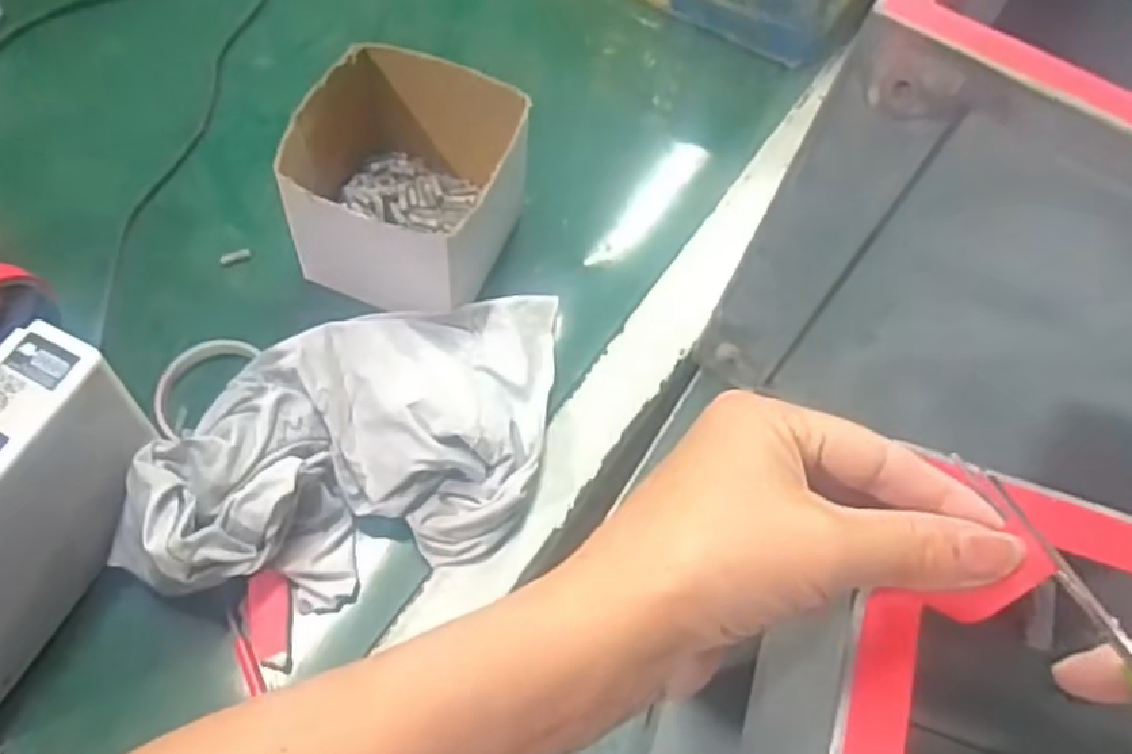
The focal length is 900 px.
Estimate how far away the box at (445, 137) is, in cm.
63.0
